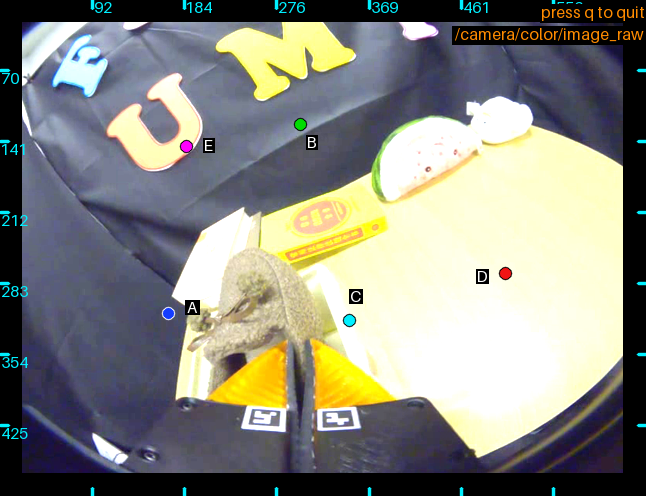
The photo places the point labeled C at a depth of 22.4 cm.
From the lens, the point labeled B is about 67.1 cm away.
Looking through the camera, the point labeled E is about 64.9 cm away.
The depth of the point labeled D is 30.2 cm.
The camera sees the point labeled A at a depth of 87.1 cm.
